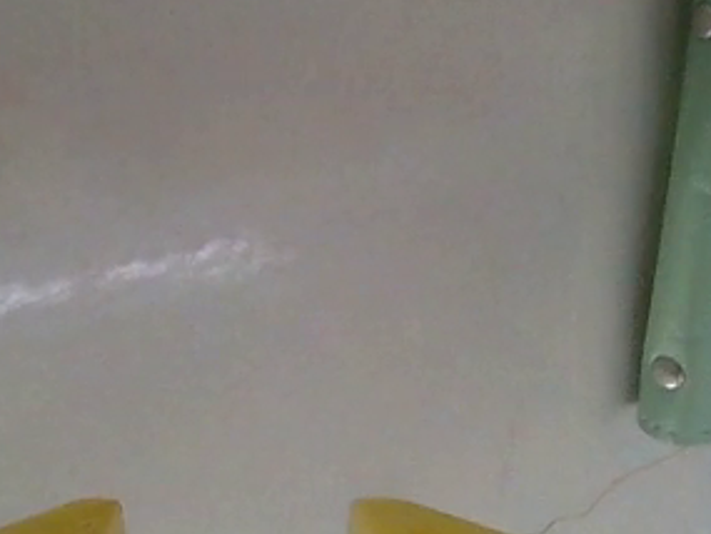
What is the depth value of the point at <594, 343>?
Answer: 21.1 cm
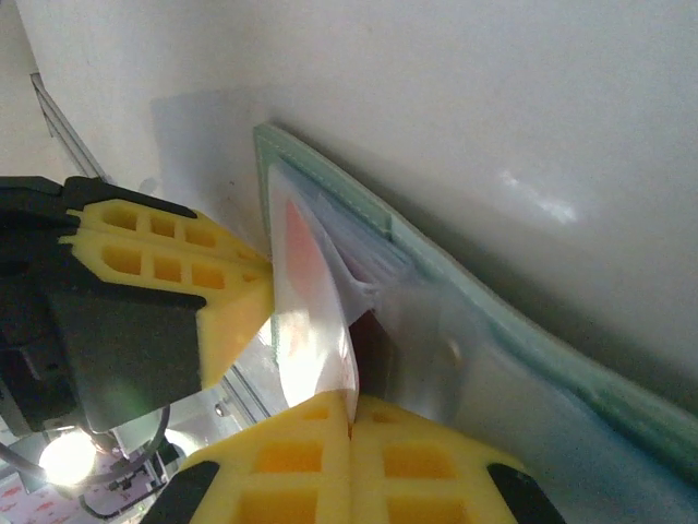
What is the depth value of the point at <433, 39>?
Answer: 7.2 cm
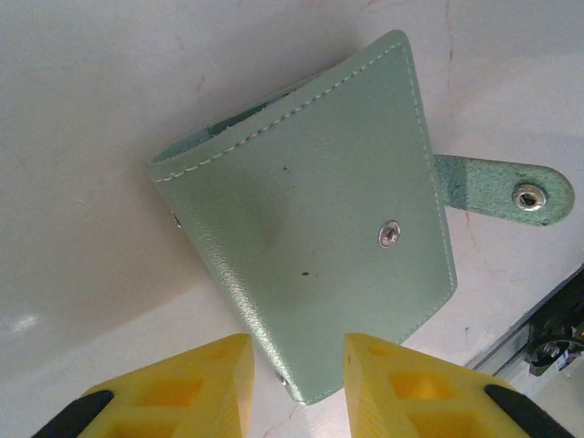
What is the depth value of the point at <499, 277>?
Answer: 21.6 cm
